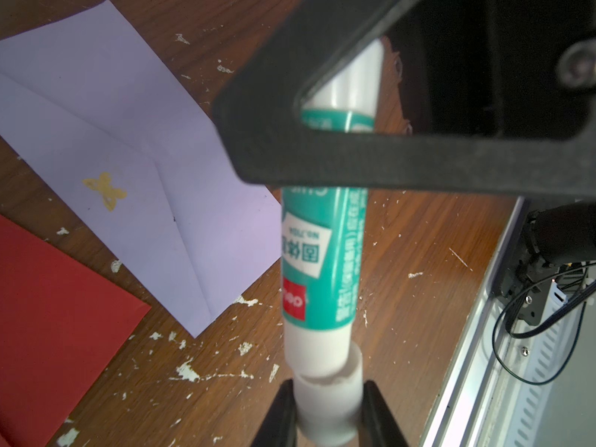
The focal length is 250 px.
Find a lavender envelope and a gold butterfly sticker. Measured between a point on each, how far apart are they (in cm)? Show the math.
Lavender envelope: pixel (73, 89), depth ≈ 17.3 cm
Gold butterfly sticker: pixel (100, 185), depth ≈ 17.1 cm
Offset in the image plane ≈ 6.6 cm
Depth offset = 17.3 - 17.1 = 0.2 cm
Distance = sqrt(offset in the image plane^2 + depth offset^2) = sqrt(6.6^2 + 0.2^2) = 6.6 cm
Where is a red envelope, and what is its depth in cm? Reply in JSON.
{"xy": [53, 320], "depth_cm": 15.2}
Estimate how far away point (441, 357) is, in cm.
25.1
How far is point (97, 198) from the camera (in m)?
0.169
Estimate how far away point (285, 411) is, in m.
0.076
